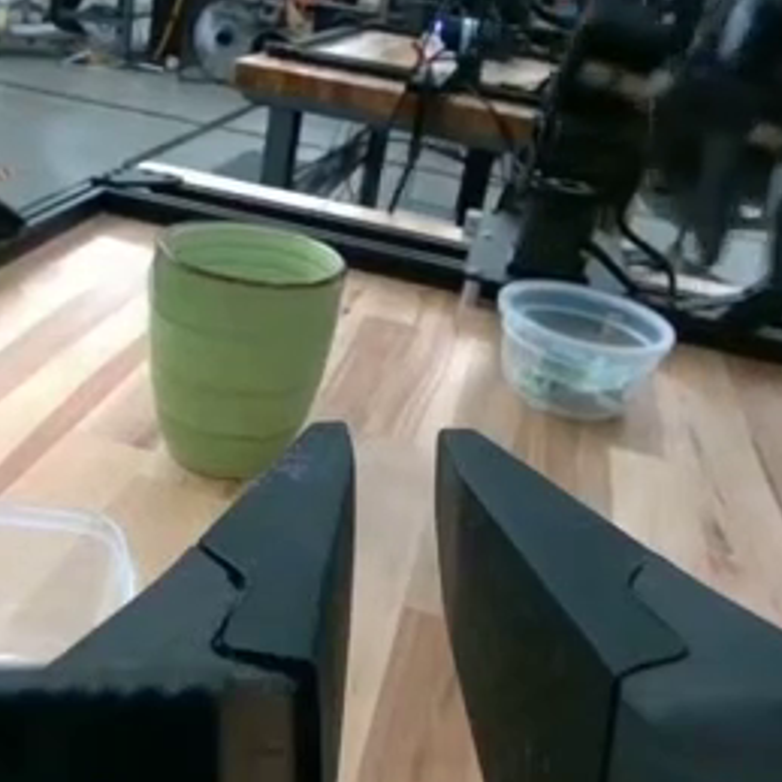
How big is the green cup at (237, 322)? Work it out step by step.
Actual size ≈ 13.0 cm
Opposite edges: (207, 476), (257, 225)
Apparent size = √((257 − 207)² + (476 − 225)²) = 256 px
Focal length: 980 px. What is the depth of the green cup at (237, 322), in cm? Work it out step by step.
Distance = focal length × actual size ÷ apparent size = 980 × 13.0 ÷ 256 = 49.8 cm
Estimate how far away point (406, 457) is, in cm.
53.7
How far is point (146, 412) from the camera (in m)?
0.543
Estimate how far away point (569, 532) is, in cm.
7.9
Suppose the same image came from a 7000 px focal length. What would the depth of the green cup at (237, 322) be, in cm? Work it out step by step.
Distance = focal length × actual size ÷ apparent size = 7000 × 13.0 ÷ 256 = 355.5 cm
